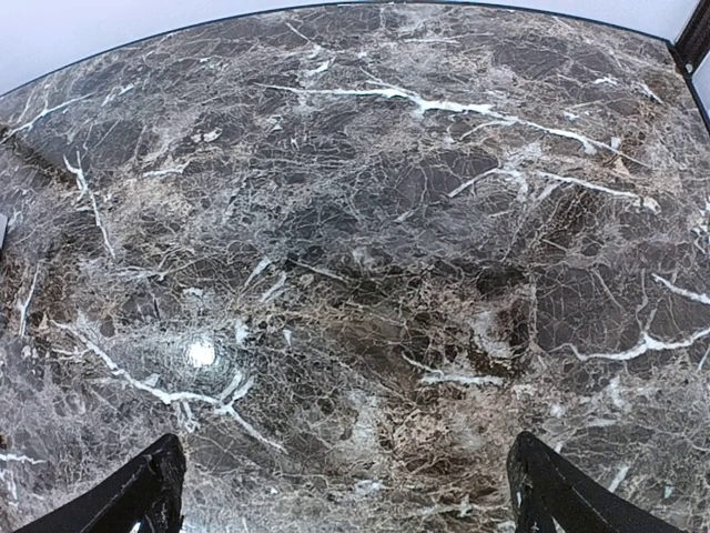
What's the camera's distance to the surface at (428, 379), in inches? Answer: Close to 8.1 in.
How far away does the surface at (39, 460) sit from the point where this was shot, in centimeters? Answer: Roughly 22.0 cm from the viewpoint.
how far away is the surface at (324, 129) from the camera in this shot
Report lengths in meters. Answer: Looks like 0.271 m.
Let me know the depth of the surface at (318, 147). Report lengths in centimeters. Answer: Its depth is about 26.6 cm.
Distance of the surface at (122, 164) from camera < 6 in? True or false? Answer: False.
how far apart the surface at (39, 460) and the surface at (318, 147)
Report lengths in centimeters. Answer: roughly 34.8 cm
